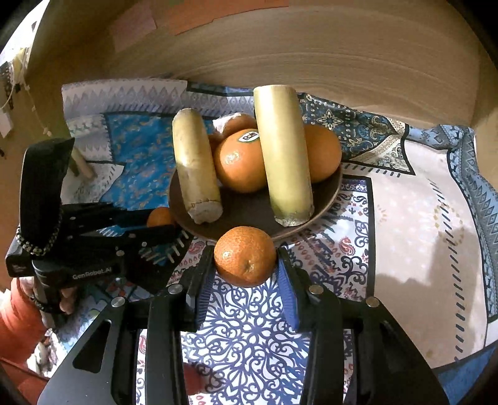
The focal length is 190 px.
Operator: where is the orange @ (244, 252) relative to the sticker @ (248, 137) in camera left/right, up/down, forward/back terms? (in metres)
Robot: 0.00 m left, 0.09 m down, 0.07 m back
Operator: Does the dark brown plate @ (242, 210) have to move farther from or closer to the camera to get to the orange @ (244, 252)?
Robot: closer
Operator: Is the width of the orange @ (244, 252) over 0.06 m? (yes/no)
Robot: no
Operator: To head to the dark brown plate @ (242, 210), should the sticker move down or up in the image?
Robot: down
